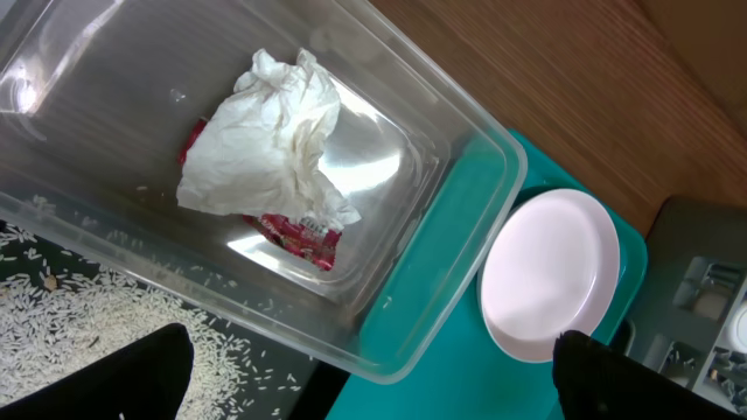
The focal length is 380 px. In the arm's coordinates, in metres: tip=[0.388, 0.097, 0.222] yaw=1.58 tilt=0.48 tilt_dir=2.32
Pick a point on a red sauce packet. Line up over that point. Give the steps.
Red sauce packet: pixel (305, 238)
Where the gripper would land: (281, 224)
Gap right in the image ≈ 0.017 m
Gap up in the image ≈ -0.011 m
Image right, in the arm's axes = (cos(yaw), sin(yaw)) = (cos(1.58), sin(1.58)) = (-0.009, 1.000)
Image up, in the arm's axes = (-sin(yaw), cos(yaw)) = (-1.000, -0.009)
Move = gap right × image right + gap up × image up = 0.017 × (-0.009, 1.000) + (-0.011) × (-1.000, -0.009) = (0.011, 0.017) m
Goal = tip + move = (0.388, 0.097) + (0.011, 0.017) = (0.399, 0.114) m
Length of the move = √(0.011² + 0.017²) = 0.02025 m
Lined up before moving (within 0.02 m)? 0.02025 ≥ 0.02, so no
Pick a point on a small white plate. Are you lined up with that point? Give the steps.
Small white plate: pixel (549, 273)
Where the gripper would land: (281, 224)
Gap right in the image ≈ 0.291 m
Gap up in the image ≈ -0.077 m
Image right, in the arm's axes = (cos(yaw), sin(yaw)) = (cos(1.58), sin(1.58)) = (-0.009, 1.000)
Image up, in the arm's axes = (-sin(yaw), cos(yaw)) = (-1.000, -0.009)
Move = gap right × image right + gap up × image up = 0.291 × (-0.009, 1.000) + (-0.077) × (-1.000, -0.009) = (0.074, 0.292) m
Goal = tip + move = (0.388, 0.097) + (0.074, 0.292) = (0.462, 0.389) m
Length of the move = √(0.074² + 0.292²) = 0.301 m
Lined up (within 0.02 m)? 0.301 ≥ 0.02, so no
